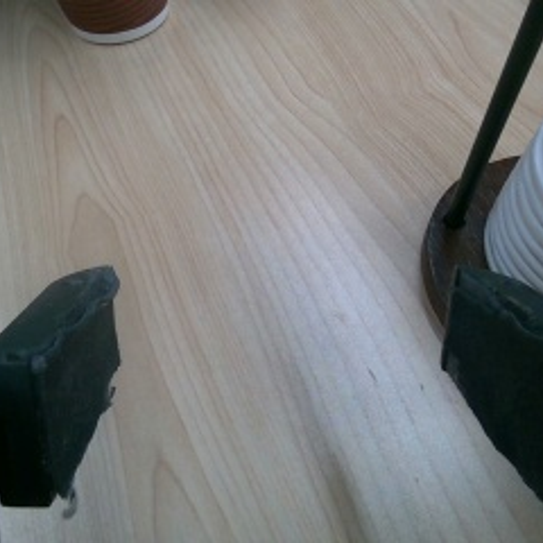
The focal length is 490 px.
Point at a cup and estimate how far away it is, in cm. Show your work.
Location: (114, 23)
Edge pixels: (71, 22), (161, 22)
Size in pixels = 161 − 71 = 90 px
Physical size ≈ 5.2 cm
Depth = focal length × physical size / size in pixels = 490 × 5.2 / 90 = 28.3 cm
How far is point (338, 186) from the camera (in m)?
0.220
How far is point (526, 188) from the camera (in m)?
0.153
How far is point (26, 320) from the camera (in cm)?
7.7
